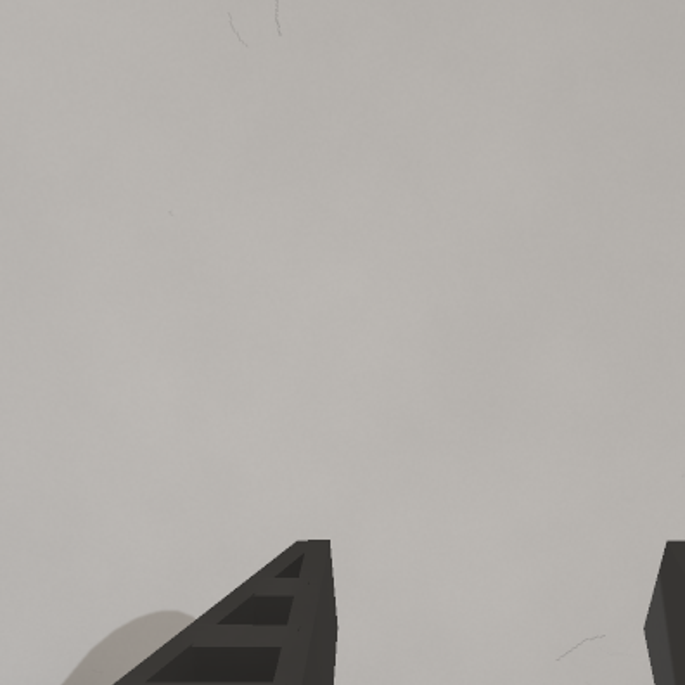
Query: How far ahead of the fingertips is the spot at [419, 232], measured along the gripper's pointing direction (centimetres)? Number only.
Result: 7.1
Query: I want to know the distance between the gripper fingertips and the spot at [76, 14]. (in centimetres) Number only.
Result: 12.2
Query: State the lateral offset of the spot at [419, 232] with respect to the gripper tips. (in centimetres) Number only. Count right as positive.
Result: -1.0
